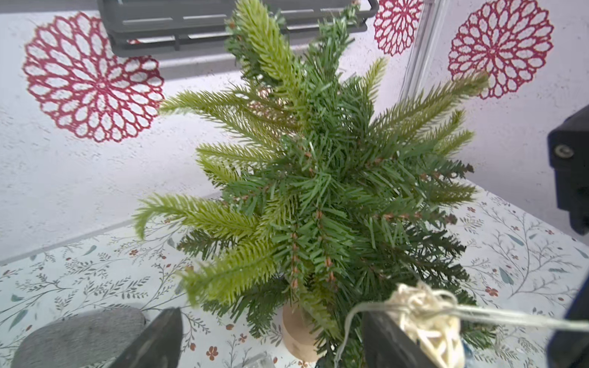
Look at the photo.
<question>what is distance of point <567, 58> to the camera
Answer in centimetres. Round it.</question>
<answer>Approximately 54 centimetres</answer>
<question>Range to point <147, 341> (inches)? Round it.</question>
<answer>Approximately 3 inches</answer>
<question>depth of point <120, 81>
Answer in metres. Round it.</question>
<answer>Approximately 0.44 metres</answer>
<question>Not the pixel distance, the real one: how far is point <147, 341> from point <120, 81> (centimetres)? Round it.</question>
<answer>Approximately 51 centimetres</answer>
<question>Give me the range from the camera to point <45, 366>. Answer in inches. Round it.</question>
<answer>Approximately 12 inches</answer>
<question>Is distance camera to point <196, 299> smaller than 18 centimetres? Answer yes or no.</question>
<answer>Yes</answer>
